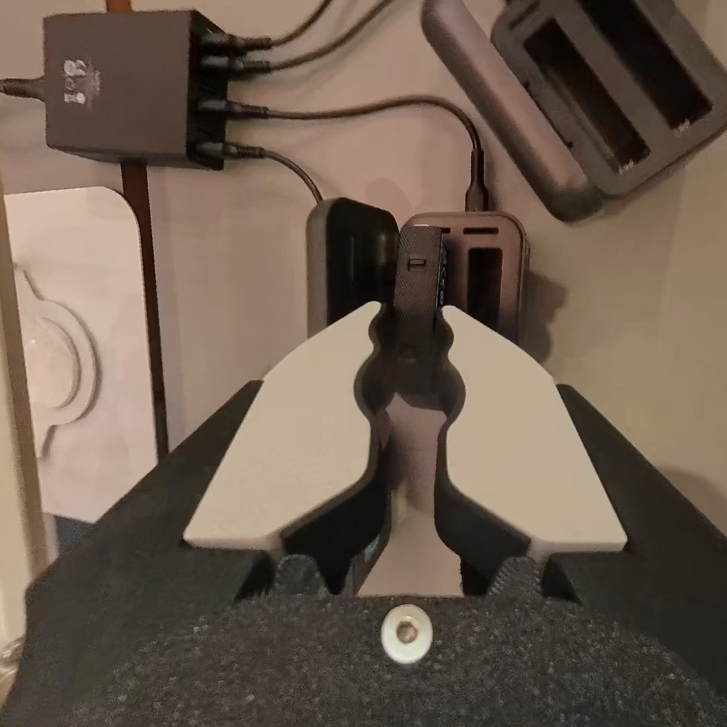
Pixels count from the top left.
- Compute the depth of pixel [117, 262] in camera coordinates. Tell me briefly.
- Looks like 28.3 centimetres.
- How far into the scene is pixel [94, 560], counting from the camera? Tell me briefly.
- I'd estimate 6.6 centimetres.
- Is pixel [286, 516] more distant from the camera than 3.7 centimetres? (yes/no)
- yes
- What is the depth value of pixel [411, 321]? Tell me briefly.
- Around 14.2 centimetres.
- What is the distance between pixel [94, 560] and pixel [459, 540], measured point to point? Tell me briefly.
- About 5.4 centimetres apart.
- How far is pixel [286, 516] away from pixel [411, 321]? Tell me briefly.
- Close to 8.7 centimetres.
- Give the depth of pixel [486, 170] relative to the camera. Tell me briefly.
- Approximately 18.6 centimetres.
